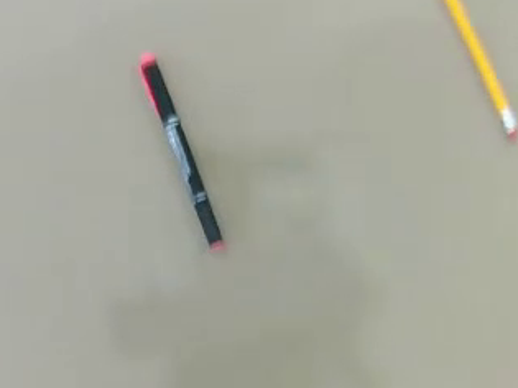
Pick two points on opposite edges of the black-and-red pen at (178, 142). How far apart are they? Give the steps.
Real size: about 13.8 cm
Edge pixels: (144, 57), (220, 248)
Size in pixels = sqrt((220 - 144)^2 + (248 - 57)^2) = 206 px
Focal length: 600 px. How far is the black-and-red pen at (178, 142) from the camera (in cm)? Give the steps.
Depth = focal length * real size / size in pixels = 600 * 13.8 / 206 = 40.2 cm
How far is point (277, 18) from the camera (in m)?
0.375
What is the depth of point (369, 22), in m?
0.369
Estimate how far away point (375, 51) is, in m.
0.371
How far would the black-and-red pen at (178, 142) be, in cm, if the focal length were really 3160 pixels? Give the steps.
Depth = focal length * real size / size in pixels = 3160 * 13.8 / 206 = 211.7 cm
